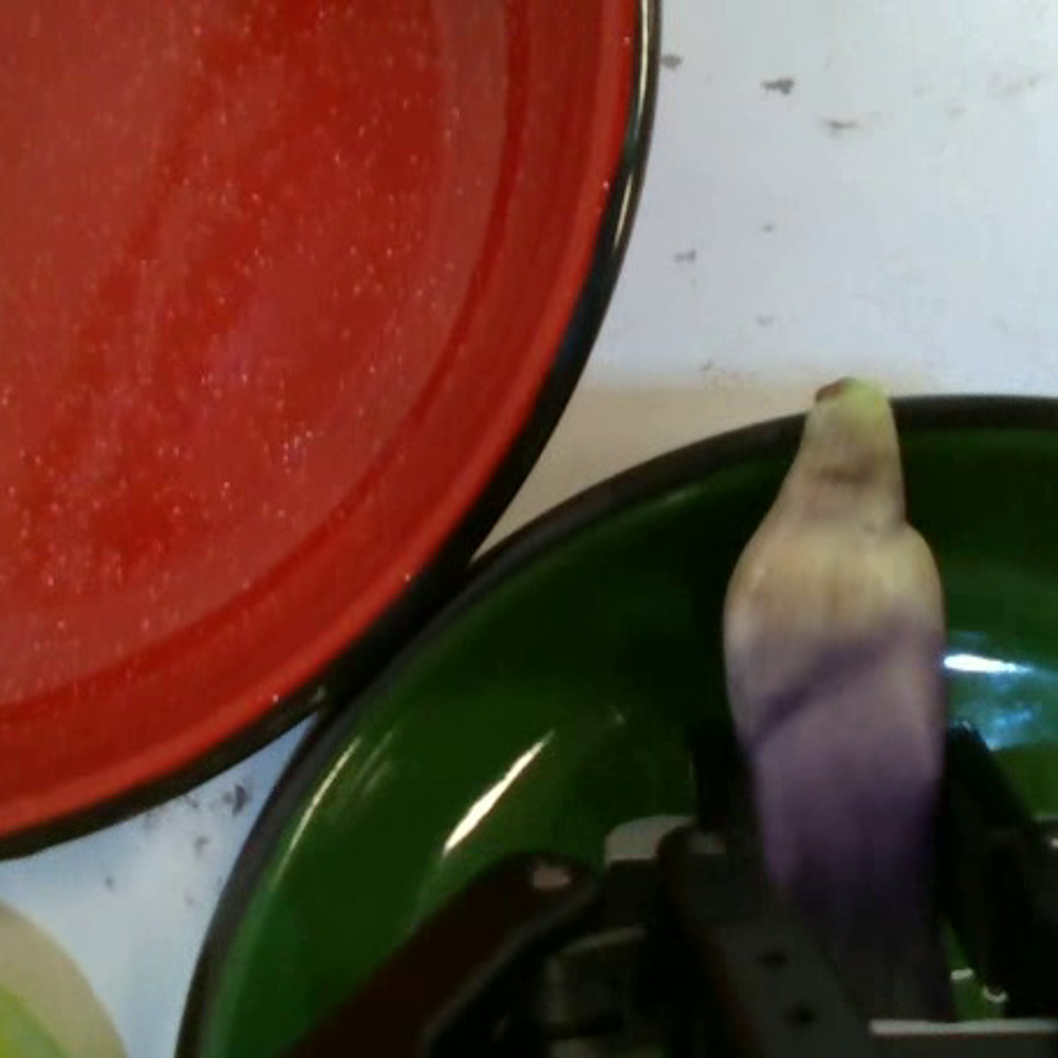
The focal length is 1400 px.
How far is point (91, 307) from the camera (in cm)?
23.2
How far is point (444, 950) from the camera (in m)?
0.123
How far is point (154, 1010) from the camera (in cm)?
23.3
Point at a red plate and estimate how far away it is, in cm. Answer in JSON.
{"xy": [184, 349], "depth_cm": 23.0}
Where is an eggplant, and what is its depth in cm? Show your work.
Location: (836, 699)
Edge pixels: (730, 701), (944, 697)
Span in pixels = √((944 − 730)² + (701 − 697)²) = 214 px
Physical span ≈ 2.4 cm
Distance from the camera = focal length × physical span / span in pixels = 1400 × 2.4 / 214 = 15.7 cm
